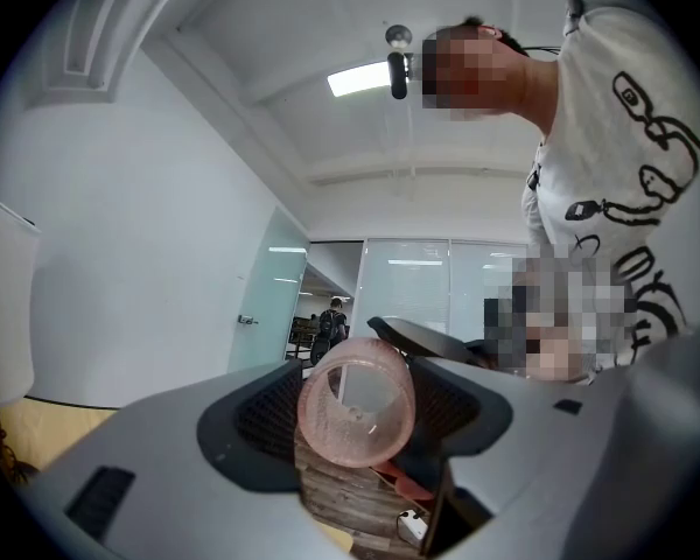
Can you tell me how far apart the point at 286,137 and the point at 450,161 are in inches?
91.00

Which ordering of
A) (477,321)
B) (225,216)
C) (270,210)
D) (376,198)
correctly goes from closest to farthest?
(225,216) → (477,321) → (270,210) → (376,198)

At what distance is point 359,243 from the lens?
2.440 m

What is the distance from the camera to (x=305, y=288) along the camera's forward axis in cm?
411.9

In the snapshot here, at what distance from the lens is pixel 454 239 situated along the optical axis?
198.2 cm

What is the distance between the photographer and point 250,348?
67.67 inches

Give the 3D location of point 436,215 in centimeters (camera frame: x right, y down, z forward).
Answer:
(117.5, -87.6, 214.9)

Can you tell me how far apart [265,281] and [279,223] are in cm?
74.5

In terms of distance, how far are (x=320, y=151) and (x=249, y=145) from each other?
1.036 metres

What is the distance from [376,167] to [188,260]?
252.5 centimetres

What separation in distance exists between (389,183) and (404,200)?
1.388 ft

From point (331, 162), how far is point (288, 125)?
84.9cm

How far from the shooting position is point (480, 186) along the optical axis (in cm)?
204.9

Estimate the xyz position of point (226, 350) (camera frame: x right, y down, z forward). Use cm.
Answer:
(-120.1, 69.5, 146.1)

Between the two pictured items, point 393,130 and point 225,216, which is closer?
point 225,216

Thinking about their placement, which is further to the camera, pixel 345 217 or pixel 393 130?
pixel 345 217

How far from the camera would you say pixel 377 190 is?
2.548 metres

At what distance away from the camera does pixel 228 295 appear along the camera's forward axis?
1490 mm

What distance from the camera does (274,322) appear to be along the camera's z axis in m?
2.068

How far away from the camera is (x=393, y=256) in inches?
85.27

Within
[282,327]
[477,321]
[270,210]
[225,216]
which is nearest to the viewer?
[225,216]

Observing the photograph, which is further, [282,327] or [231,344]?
[282,327]

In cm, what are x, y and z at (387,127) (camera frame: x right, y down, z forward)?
(44.9, -182.8, 168.0)
